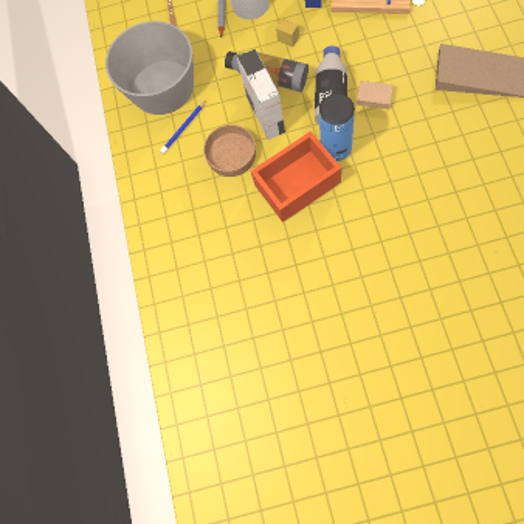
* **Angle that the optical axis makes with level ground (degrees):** 73°
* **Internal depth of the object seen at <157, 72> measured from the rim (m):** 0.088 m
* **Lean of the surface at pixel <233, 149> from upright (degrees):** 90°
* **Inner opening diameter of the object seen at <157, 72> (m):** 0.142 m
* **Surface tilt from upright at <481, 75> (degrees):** 81°
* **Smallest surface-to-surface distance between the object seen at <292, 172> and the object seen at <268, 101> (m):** 0.051 m
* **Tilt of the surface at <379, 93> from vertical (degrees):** 89°
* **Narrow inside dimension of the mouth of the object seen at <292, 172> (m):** 0.067 m
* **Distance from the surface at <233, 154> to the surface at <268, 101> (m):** 0.139 m
